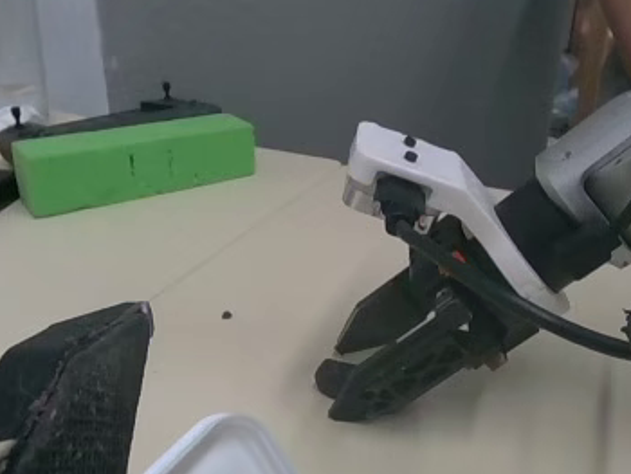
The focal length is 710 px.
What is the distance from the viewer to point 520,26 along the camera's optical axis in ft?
2.90

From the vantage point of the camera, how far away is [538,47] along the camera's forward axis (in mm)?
894

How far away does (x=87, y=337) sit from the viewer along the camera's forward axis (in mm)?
83

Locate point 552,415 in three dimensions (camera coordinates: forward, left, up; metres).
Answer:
(0.326, -0.111, -0.084)

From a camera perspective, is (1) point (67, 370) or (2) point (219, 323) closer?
(1) point (67, 370)

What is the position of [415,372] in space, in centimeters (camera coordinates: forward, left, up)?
(30.4, -4.3, -5.9)

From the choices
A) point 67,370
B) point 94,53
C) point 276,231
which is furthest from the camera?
point 94,53

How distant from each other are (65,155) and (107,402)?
504 millimetres

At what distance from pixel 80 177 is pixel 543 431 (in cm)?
40.3

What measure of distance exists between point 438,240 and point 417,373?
5.9 cm

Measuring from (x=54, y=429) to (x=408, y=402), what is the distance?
0.26 metres

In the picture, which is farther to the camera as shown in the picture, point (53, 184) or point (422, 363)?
point (53, 184)

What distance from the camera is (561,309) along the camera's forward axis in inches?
11.68

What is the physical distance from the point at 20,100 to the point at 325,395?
523 mm

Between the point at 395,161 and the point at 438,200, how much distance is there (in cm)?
2.4

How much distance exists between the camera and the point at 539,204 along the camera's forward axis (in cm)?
29.1

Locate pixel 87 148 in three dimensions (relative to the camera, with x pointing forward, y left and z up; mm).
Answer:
(562, 178, 69)

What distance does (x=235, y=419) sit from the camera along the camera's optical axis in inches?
8.40

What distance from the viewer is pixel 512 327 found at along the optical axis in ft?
0.97

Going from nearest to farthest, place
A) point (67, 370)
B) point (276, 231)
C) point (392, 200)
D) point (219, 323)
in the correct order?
1. point (67, 370)
2. point (392, 200)
3. point (219, 323)
4. point (276, 231)

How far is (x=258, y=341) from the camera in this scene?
38.7cm

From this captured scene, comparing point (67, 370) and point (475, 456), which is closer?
point (67, 370)

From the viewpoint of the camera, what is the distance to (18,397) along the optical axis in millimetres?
68
